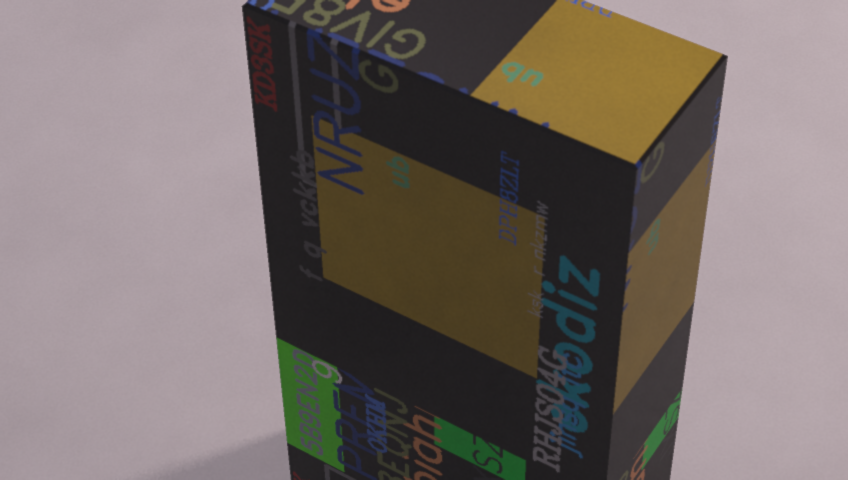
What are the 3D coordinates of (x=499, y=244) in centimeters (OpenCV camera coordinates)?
(1.5, 0.1, 39.1)

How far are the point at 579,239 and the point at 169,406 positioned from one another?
19.1cm

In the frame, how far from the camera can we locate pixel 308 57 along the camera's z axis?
387mm

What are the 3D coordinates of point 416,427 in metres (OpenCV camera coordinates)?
(-0.002, 0.044, 0.454)

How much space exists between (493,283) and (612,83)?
0.055 m

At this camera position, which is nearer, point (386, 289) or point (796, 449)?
point (386, 289)

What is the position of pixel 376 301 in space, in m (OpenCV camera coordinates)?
(-0.011, 0.014, 0.429)

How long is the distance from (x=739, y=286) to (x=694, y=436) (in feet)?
0.190

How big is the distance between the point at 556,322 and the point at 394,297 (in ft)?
0.143

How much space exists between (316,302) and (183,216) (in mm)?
149

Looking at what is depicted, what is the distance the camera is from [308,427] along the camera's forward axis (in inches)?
18.99

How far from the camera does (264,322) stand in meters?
0.552

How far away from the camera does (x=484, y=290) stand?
1.326 ft

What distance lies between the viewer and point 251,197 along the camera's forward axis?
0.588m

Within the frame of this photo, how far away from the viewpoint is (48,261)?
57.0 centimetres

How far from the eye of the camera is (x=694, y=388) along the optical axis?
534 mm

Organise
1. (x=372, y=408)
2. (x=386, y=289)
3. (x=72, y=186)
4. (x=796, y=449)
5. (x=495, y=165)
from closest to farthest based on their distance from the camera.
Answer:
(x=495, y=165) → (x=386, y=289) → (x=372, y=408) → (x=796, y=449) → (x=72, y=186)

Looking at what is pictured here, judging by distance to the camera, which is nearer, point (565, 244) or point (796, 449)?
point (565, 244)

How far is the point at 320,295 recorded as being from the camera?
0.440 m

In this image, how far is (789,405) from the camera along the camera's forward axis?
52.9 cm

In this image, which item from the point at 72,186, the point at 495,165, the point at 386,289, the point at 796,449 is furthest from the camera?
the point at 72,186

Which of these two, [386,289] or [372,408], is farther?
[372,408]
